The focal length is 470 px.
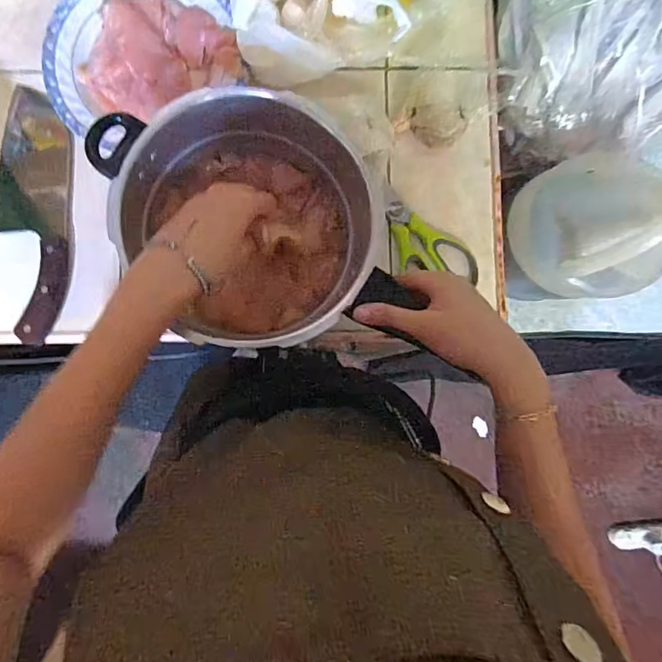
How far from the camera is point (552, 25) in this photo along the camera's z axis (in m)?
0.496

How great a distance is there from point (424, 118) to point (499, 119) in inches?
4.36

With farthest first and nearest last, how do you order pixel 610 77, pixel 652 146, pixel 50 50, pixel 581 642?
pixel 652 146, pixel 610 77, pixel 50 50, pixel 581 642

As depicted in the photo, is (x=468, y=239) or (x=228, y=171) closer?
(x=228, y=171)

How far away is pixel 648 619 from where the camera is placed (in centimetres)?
155.4

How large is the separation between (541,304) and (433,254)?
0.237 meters

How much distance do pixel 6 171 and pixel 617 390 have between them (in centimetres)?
160.3

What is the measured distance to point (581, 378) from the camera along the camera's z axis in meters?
1.441

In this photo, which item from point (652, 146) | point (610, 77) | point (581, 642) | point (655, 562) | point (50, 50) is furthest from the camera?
point (655, 562)

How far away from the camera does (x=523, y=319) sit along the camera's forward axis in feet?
2.288

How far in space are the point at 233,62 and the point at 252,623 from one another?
1.610 ft

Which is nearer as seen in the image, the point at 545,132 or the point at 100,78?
the point at 100,78

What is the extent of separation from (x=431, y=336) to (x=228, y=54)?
360 mm

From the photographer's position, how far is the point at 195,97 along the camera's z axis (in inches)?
14.23

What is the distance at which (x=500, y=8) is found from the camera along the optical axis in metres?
0.537

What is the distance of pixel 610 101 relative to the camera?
0.523 meters

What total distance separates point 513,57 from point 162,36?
390 mm

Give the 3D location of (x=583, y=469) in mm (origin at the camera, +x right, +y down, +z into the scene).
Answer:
(672, 368, 1505)

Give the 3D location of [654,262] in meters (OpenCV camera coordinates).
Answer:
(0.303, -0.074, 0.516)

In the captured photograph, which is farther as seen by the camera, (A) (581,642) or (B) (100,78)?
(B) (100,78)

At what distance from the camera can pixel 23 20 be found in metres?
0.447

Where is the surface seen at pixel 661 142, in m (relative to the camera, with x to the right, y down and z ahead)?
(0.437, -0.266, 0.713)

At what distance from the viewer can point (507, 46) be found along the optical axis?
1.785ft
